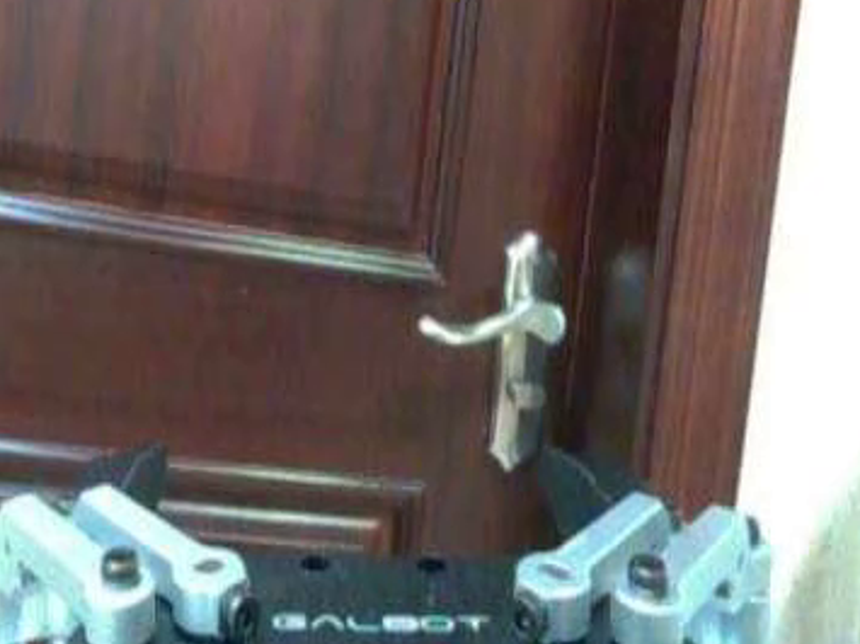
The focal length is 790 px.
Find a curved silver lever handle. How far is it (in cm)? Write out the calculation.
Position in the image: (539, 318)
Edge pixels: (420, 322), (565, 322)
Span in pixels = 565 - 420 = 145 px
Real span ≈ 11.7 cm
Distance from the camera = focal length × real span / span in pixels = 790 × 11.7 / 145 = 63.7 cm
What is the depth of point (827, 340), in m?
0.604
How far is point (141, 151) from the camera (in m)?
0.606
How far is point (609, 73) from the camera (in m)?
0.647
